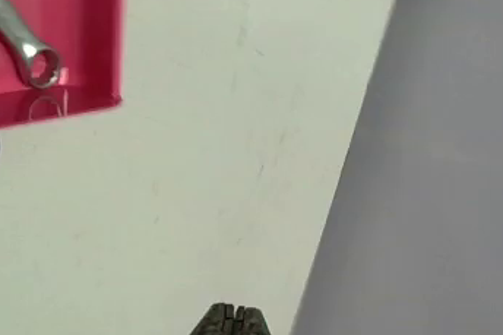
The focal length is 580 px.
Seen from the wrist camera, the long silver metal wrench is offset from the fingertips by 0.114 metres to the left.
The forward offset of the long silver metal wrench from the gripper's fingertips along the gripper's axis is 0.193 metres.
